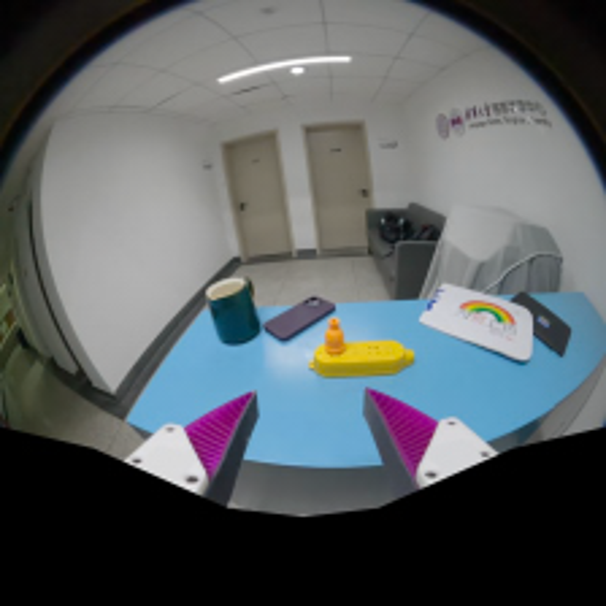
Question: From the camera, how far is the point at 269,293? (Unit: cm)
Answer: The camera is 269cm from the point at 269,293.

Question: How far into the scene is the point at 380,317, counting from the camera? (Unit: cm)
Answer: Depth: 50cm.

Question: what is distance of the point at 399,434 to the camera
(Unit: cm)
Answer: Close to 10cm.

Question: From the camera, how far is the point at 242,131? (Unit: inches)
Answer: About 112in.

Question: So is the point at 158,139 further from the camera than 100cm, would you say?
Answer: Yes

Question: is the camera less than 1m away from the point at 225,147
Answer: No

